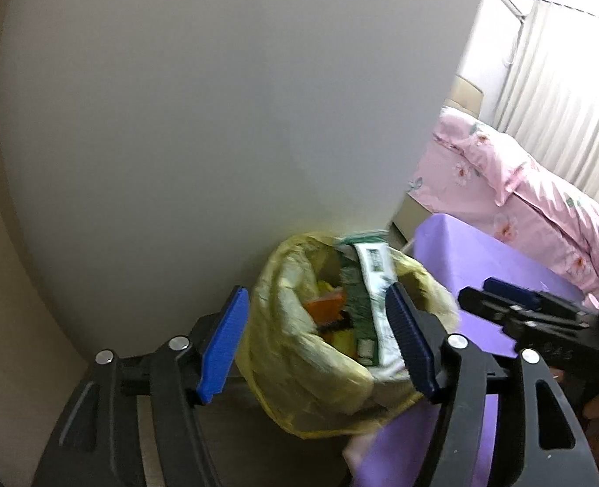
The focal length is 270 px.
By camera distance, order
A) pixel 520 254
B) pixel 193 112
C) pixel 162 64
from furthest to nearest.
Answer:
pixel 520 254
pixel 193 112
pixel 162 64

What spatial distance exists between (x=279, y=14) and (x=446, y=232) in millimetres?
470

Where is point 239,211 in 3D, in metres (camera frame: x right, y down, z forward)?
(-0.068, -0.035, 0.297)

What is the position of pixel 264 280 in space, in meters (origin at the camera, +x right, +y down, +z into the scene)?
(-0.040, 0.041, 0.300)

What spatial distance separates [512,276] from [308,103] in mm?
493

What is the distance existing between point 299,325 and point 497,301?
6.89 inches

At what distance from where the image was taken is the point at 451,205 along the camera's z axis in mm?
1002

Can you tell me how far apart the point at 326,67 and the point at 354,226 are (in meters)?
0.21

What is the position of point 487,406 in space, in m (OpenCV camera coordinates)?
(0.200, 0.183, 0.201)

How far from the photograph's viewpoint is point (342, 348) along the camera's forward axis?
0.28 m

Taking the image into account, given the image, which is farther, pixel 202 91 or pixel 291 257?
pixel 291 257

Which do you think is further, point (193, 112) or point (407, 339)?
point (193, 112)

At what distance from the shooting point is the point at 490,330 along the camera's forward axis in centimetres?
28.9

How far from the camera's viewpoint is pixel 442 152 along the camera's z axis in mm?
1029

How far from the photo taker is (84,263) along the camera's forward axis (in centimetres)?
28.5

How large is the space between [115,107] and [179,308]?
0.30 m

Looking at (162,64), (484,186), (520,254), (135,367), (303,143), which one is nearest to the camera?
(135,367)

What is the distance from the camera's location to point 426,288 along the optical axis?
32.2cm

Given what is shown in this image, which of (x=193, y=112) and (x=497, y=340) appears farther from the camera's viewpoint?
(x=497, y=340)

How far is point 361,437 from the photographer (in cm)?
24.3

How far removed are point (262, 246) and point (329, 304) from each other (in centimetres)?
11.0

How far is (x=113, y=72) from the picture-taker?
0.16 metres

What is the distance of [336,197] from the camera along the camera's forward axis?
1.046 ft
